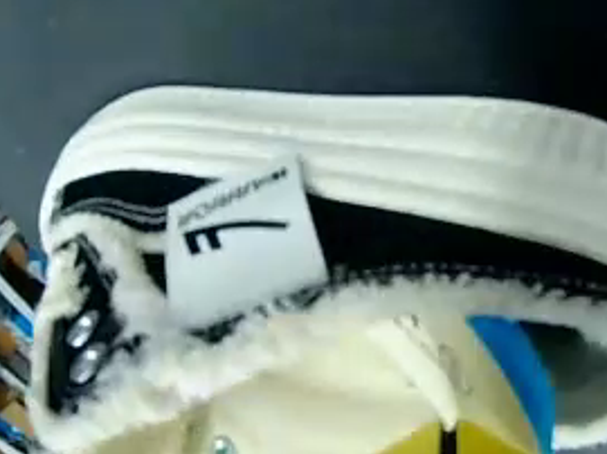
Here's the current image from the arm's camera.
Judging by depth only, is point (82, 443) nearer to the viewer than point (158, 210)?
yep
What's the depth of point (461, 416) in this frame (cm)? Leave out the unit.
8.7
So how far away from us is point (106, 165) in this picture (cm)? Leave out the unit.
15.1
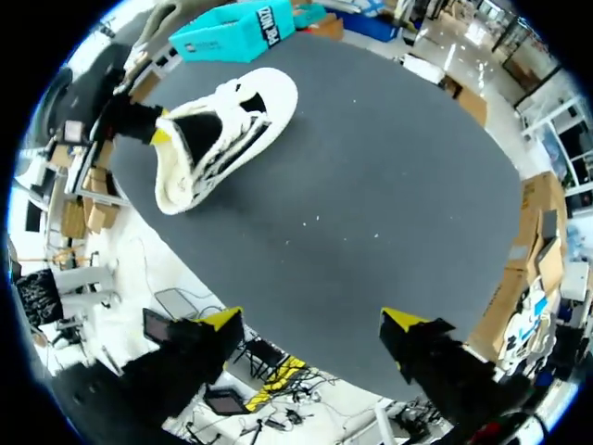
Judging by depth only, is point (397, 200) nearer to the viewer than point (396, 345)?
nope
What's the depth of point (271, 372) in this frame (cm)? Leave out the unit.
95.4
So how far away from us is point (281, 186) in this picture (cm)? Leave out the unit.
31.0
